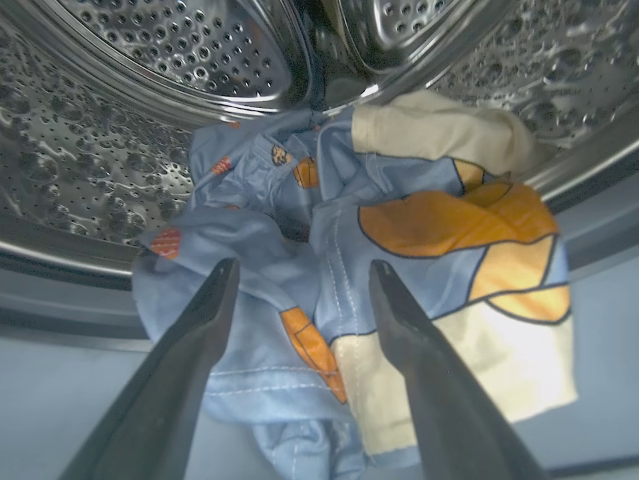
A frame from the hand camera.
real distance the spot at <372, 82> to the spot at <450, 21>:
9 cm
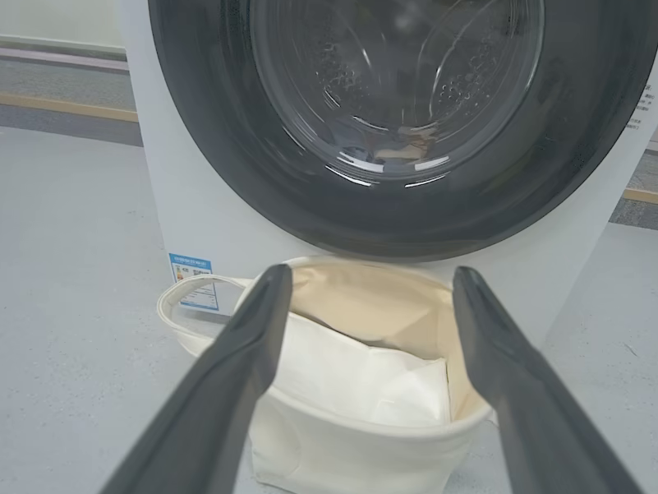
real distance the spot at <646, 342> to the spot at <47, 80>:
184 cm
